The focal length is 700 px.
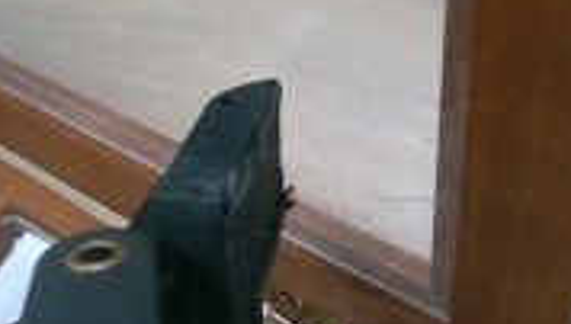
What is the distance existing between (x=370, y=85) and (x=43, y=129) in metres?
0.108

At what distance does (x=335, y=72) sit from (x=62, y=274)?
4.2 cm

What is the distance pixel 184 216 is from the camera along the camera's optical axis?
73 millimetres

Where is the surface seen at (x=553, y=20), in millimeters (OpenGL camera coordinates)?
(25, 13, -62)

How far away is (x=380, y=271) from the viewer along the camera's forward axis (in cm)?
10.1

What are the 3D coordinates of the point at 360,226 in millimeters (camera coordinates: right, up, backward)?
(11, -9, -101)

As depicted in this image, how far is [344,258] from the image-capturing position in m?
0.106

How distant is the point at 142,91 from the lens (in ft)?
0.452

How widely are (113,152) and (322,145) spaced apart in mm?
68

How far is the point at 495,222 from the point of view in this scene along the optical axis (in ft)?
0.261

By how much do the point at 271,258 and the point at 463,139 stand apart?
0.093 feet

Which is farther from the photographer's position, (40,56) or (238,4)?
(40,56)

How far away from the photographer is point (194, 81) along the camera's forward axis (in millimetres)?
120

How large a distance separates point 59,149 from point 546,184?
12.8cm

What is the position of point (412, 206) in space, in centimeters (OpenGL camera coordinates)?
(1.7, -0.6, -9.2)

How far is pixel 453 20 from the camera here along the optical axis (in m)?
0.073

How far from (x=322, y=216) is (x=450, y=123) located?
0.032m

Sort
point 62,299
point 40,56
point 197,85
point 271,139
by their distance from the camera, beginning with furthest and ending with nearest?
point 40,56
point 197,85
point 271,139
point 62,299

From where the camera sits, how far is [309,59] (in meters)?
0.093

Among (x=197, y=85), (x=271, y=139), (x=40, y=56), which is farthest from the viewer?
(x=40, y=56)

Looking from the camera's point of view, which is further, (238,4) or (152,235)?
(238,4)

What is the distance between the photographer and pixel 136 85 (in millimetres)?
139
